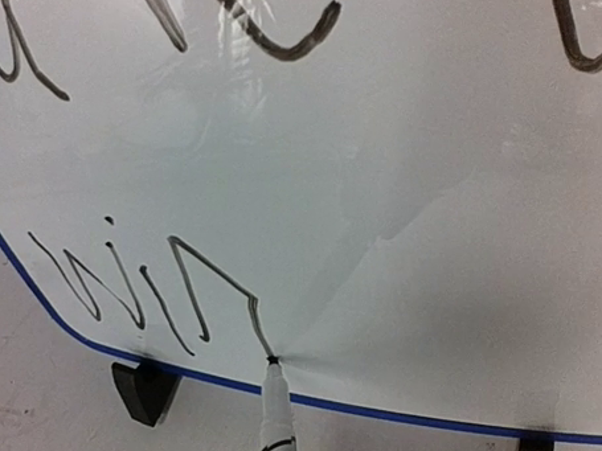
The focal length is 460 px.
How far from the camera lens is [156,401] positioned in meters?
0.179

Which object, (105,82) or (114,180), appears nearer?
(105,82)

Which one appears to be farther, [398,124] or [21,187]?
[21,187]

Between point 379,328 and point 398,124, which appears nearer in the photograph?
point 398,124

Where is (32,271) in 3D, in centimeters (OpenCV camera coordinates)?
(-10.7, 1.7, 16.0)

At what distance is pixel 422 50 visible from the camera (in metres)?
0.068

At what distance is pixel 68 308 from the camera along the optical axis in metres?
0.173

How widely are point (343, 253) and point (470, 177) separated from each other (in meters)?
0.035

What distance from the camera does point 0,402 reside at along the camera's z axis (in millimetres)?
203

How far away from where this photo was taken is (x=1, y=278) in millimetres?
259

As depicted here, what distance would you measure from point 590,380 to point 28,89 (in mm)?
172

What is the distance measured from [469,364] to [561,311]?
0.033 m

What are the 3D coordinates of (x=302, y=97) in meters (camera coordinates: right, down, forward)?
(0.000, -0.023, 0.081)

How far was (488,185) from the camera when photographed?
8.1 centimetres

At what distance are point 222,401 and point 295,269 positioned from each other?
0.101 meters

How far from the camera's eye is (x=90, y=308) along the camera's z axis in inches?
6.46

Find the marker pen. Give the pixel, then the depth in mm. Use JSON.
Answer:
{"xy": [274, 445], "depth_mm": 101}

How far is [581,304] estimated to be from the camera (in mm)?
93
